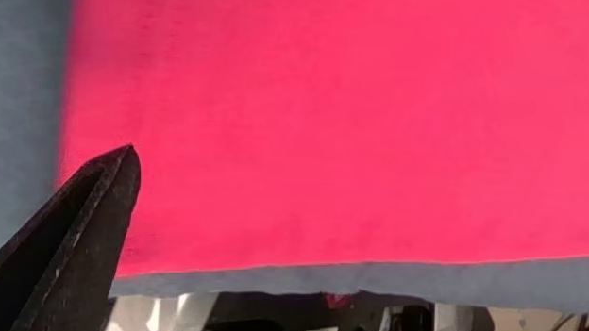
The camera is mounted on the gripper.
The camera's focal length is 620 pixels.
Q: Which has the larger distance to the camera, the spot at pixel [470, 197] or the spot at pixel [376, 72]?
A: The spot at pixel [470, 197]
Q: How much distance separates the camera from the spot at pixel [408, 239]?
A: About 207 mm
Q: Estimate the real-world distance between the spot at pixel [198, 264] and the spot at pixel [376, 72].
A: About 77 mm
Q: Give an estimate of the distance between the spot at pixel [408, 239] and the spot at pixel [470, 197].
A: About 27 mm
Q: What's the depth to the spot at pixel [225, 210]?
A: About 170 mm
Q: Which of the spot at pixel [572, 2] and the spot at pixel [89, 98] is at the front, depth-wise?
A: The spot at pixel [89, 98]
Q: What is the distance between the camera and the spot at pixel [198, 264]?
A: About 183 mm
